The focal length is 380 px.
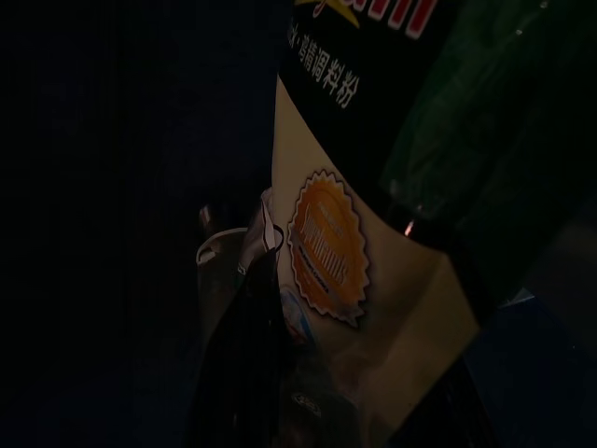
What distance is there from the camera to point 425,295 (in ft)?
0.191

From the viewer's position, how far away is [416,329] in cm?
6.1

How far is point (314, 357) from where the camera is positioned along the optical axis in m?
0.069

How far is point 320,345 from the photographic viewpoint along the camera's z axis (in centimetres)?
6.8

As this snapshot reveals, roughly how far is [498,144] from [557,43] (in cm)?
1.2

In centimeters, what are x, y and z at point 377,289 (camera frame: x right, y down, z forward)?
(1.3, 1.1, 6.2)

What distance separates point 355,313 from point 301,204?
2.1 cm

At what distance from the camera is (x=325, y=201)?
0.211 feet

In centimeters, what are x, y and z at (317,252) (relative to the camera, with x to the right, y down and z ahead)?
(0.3, 0.5, 6.6)

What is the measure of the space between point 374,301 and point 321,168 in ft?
0.078

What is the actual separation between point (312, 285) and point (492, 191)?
0.106ft

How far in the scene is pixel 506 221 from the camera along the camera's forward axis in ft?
0.166

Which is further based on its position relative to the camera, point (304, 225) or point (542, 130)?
point (304, 225)

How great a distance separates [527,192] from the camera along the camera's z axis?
0.049m

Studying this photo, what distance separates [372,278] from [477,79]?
0.032 m

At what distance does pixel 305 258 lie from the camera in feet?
0.221

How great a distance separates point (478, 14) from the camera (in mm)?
46

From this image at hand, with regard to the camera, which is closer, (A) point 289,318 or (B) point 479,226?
(B) point 479,226

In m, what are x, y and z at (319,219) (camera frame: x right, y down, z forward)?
(0.003, -0.001, 0.065)

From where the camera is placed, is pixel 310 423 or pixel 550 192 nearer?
pixel 550 192
